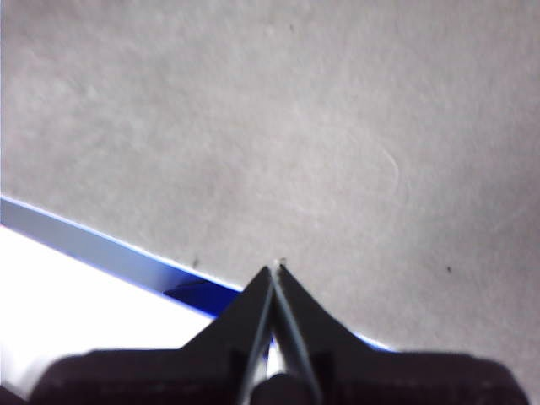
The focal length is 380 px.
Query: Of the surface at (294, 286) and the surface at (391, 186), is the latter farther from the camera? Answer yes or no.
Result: yes
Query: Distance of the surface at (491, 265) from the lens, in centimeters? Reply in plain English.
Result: Seen from the camera, the surface at (491, 265) lies at a depth of 28.8 cm.
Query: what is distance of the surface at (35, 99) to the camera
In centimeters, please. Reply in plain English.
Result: Measured from the camera, the surface at (35, 99) is 42.6 cm away.
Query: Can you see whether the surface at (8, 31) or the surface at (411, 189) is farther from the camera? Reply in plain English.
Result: Of the two, the surface at (8, 31) and the surface at (411, 189), the farther is the surface at (8, 31).
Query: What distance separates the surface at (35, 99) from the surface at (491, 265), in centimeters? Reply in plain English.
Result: The segment joining the surface at (35, 99) and the surface at (491, 265) has a length of 48.1 cm.
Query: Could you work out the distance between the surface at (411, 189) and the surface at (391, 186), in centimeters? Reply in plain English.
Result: From the surface at (411, 189) to the surface at (391, 186) it is 1.5 cm.
